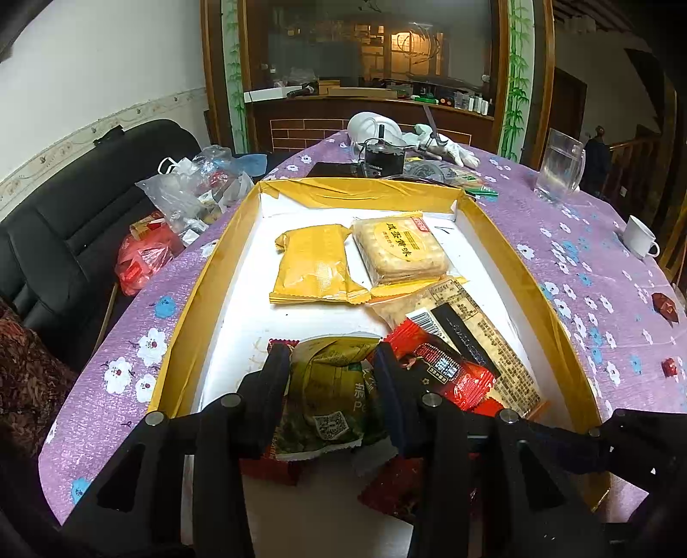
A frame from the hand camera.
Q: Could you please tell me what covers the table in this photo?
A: A purple floral tablecloth.
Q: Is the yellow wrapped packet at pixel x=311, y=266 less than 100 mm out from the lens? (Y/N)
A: N
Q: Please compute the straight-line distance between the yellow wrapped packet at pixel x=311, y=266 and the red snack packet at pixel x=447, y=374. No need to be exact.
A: Close to 114 mm.
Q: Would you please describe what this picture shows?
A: A black gripper is at a green snack packet in a white box with yellow-taped edges, which holds other wrapped snacks and sits on a table in a room.
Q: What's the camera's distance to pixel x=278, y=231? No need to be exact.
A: Its depth is about 261 mm.
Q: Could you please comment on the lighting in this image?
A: The table and box are well lit, while parts of the background and the edges of the picture are darker.
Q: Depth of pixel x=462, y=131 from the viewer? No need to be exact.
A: Looks like 959 mm.
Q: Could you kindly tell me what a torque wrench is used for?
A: It is used to tighten nuts and bolts to a specific torque.
